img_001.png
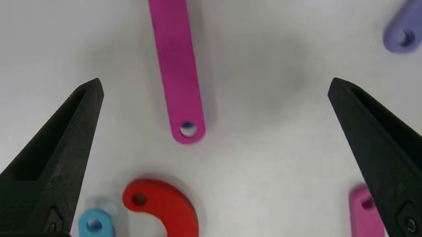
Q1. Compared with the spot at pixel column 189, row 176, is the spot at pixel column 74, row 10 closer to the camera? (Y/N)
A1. Y

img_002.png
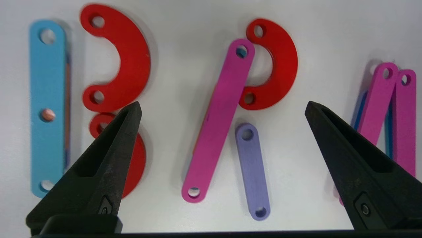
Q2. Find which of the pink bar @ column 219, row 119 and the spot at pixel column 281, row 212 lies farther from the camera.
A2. Between the pink bar @ column 219, row 119 and the spot at pixel column 281, row 212, the object deeper in the scene is the spot at pixel column 281, row 212.

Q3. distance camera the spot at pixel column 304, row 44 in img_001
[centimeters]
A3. The depth of the spot at pixel column 304, row 44 in img_001 is 17.1 cm.

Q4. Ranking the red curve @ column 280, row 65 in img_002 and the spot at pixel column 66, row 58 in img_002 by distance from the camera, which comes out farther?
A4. Of the red curve @ column 280, row 65 in img_002 and the spot at pixel column 66, row 58 in img_002, the camera is farther from the red curve @ column 280, row 65 in img_002.

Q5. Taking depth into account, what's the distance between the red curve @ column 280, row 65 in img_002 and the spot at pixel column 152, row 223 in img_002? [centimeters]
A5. The real-world distance between the red curve @ column 280, row 65 in img_002 and the spot at pixel column 152, row 223 in img_002 is approximately 16.5 cm.

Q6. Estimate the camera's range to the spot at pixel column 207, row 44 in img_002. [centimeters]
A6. From the lens, the spot at pixel column 207, row 44 in img_002 is about 16.0 cm away.

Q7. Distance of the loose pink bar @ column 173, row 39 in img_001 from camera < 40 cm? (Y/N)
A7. Y

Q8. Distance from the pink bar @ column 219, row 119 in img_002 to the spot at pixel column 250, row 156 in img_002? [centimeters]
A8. The distance separating the spot at pixel column 250, row 156 in img_002 and the pink bar @ column 219, row 119 in img_002 is roughly 4.1 cm.

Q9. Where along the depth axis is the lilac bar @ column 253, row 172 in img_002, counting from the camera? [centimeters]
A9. Seen from the camera, the lilac bar @ column 253, row 172 in img_002 lies at a depth of 17.6 cm.

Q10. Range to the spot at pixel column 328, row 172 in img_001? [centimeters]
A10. Relative to the camera, the spot at pixel column 328, row 172 in img_001 sits at a depth of 18.9 cm.

